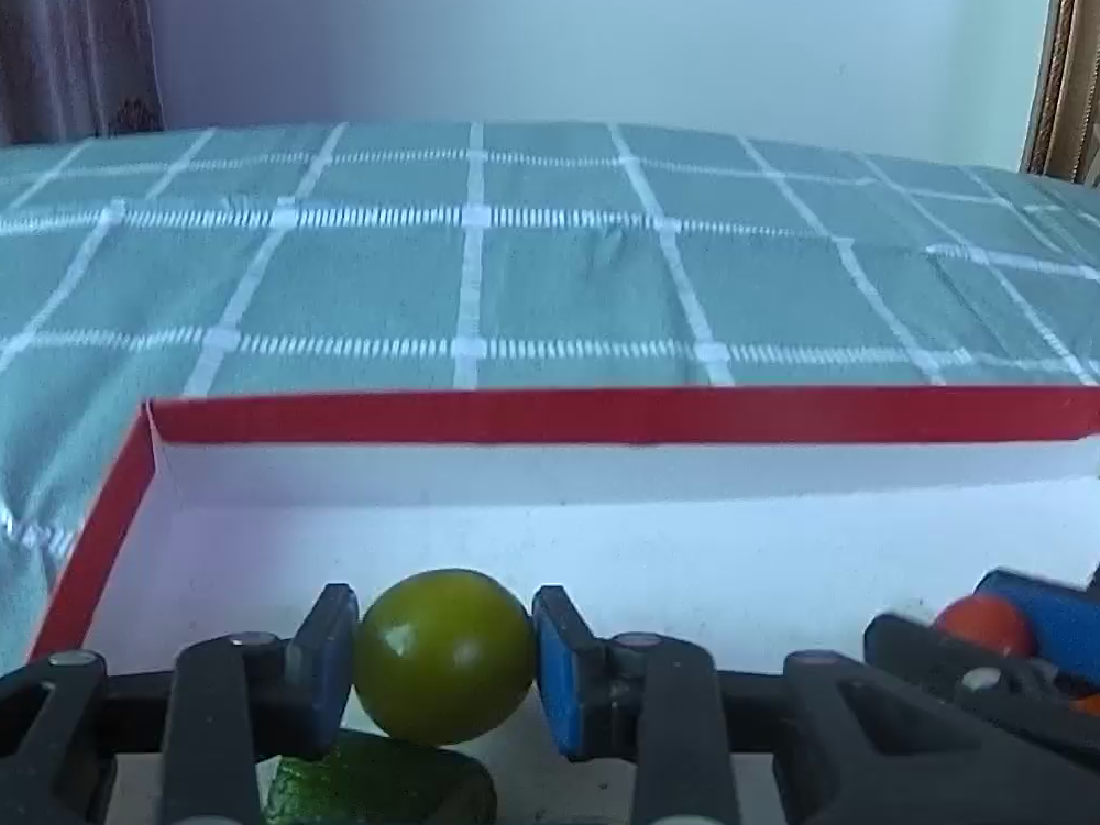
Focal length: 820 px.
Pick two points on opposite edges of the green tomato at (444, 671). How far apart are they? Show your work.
True size ≈ 3.1 cm
Edges: (444, 569), (444, 745)
Apparent size = 745 - 569 = 176 px
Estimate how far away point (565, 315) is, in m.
0.311
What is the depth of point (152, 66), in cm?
113.3
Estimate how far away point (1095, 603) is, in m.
0.131
